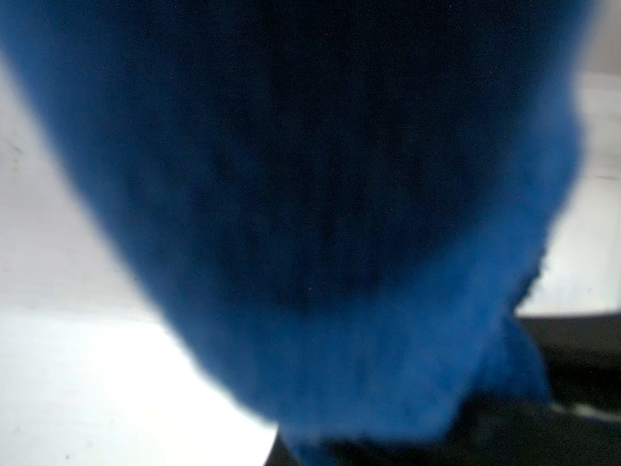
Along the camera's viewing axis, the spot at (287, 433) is 0.067 metres out.
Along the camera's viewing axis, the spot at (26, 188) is 0.103 metres out.
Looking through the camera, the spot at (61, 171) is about 0.105 metres away.
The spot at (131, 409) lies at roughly 0.125 metres from the camera.
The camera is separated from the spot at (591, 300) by 0.181 metres.
